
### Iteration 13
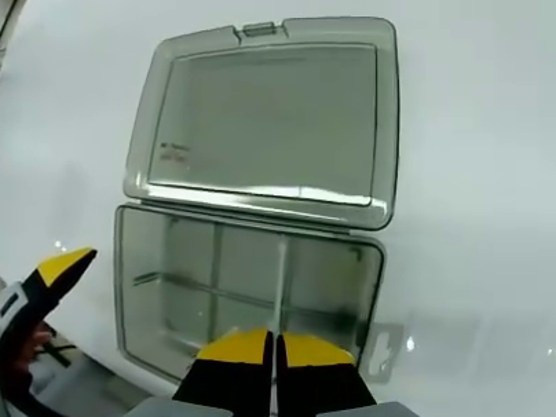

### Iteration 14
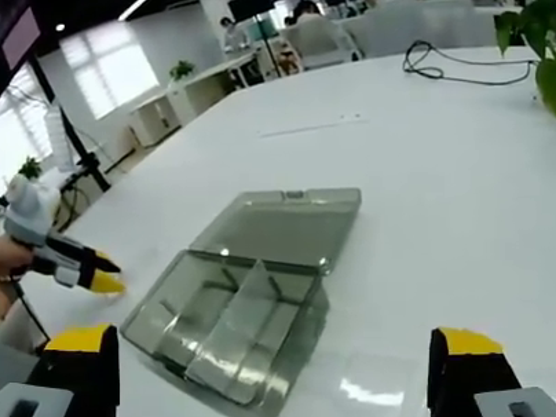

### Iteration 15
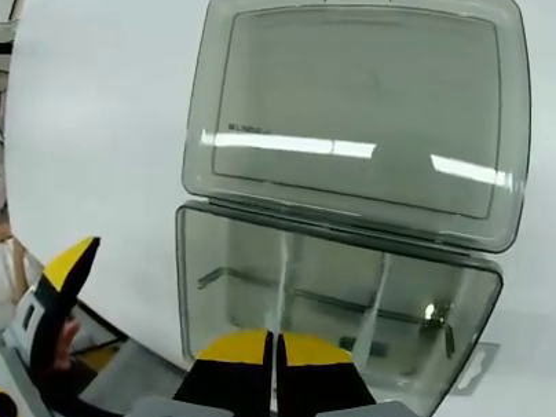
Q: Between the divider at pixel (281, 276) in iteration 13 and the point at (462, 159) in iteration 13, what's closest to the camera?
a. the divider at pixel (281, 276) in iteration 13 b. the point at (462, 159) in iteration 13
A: b
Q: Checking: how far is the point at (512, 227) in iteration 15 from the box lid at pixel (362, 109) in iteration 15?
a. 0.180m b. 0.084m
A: b
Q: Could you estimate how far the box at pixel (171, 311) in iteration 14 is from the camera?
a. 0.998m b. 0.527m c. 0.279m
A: c
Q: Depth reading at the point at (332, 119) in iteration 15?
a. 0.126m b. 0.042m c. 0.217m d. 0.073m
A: a
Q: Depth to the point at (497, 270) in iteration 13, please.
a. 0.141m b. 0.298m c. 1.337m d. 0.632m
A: a
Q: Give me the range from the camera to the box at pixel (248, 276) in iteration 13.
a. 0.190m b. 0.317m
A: a
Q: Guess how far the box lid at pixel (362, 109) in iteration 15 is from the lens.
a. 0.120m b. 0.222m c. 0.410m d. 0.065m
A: a
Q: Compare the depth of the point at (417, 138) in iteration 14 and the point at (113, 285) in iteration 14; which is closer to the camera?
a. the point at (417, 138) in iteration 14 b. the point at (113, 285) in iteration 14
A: b
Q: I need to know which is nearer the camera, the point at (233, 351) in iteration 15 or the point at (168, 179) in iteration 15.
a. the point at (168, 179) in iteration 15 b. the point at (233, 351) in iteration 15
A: b
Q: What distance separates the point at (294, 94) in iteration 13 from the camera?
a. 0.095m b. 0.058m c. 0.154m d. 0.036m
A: c
